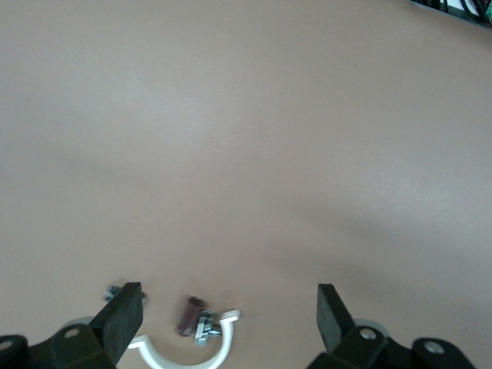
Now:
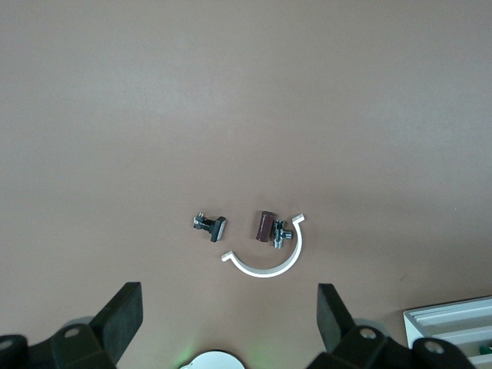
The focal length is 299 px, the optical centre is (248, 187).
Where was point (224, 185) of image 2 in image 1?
[152, 257]
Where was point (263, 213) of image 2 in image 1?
[190, 300]
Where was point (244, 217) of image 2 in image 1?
[168, 298]
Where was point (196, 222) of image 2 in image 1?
[109, 294]
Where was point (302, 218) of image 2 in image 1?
[235, 318]
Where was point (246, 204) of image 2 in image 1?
[173, 284]
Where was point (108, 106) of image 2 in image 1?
[32, 135]
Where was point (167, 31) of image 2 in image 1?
[120, 66]
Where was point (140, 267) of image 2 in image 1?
[31, 332]
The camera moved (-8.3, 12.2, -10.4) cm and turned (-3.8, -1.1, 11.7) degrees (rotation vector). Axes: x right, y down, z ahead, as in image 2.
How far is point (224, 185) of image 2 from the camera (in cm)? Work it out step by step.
Same point in image 1: (152, 257)
Lens distortion: small
Without the rotation = (152, 257) rotated by (3.8, 1.1, -11.7) degrees = (173, 253)
Disparity in y = 253 - 185 = 68 px
Pixels from centre = 253 - 187 = 66 px
Depth = (focal length * move down - pixels from centre * move ahead) / disparity = (299 * 12.2 - 66 * (-10.4)) / 68 = (3647.8 - (-686.4)) / 68 = 4334.2 / 68 = 63.7 cm
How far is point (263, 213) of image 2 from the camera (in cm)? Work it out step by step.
Same point in image 1: (190, 300)
Lens distortion: small
Without the rotation = (190, 300) rotated by (3.8, 1.1, -11.7) degrees = (219, 286)
Disparity in y = 286 - 213 = 73 px
Pixels from centre = 286 - 187 = 99 px
Depth = (focal length * move down - pixels from centre * move ahead) / disparity = (299 * 12.2 - 99 * (-10.4)) / 73 = (3647.8 - (-1029.6)) / 73 = 4677.4 / 73 = 64.1 cm
